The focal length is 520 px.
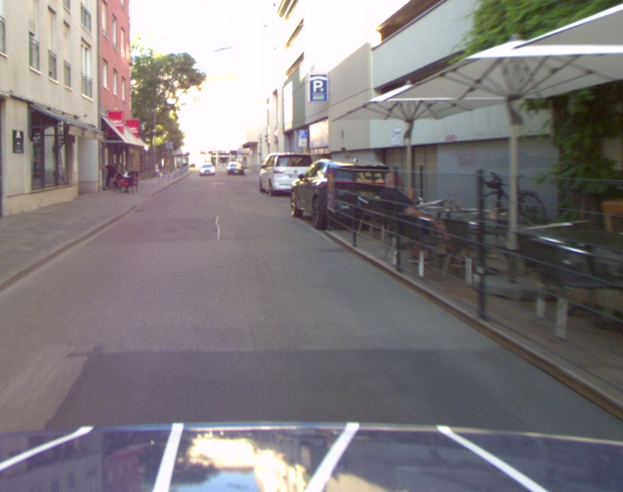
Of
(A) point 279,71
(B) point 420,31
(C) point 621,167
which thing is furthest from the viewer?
(A) point 279,71

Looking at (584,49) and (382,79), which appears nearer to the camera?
(584,49)

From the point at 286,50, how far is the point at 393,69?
28468 mm

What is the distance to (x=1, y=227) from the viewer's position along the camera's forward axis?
1072cm

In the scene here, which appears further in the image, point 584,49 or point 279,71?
point 279,71

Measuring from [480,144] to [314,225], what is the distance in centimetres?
491

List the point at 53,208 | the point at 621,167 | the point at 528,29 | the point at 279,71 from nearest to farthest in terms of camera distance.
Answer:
1. the point at 528,29
2. the point at 621,167
3. the point at 53,208
4. the point at 279,71

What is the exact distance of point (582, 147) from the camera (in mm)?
10013

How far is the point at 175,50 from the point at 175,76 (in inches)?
106

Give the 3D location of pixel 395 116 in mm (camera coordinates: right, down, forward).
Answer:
(1436, -2415, 10035)

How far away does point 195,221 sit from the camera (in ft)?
46.3

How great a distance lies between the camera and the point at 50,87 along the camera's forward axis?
14597 mm

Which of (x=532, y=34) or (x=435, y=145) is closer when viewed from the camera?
(x=532, y=34)

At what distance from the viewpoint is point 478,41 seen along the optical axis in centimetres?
1005

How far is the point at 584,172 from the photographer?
9875mm

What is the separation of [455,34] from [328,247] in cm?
812

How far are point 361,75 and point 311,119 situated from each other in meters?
11.5

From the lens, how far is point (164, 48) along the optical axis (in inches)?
1794

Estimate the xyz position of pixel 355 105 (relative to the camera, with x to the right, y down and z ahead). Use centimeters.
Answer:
(176, -630, 2375)

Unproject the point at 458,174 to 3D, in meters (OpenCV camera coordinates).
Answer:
(3.69, -2.01, 15.20)

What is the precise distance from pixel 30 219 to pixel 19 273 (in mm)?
6068

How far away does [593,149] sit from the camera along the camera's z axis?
1010 centimetres

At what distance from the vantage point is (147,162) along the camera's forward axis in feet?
135
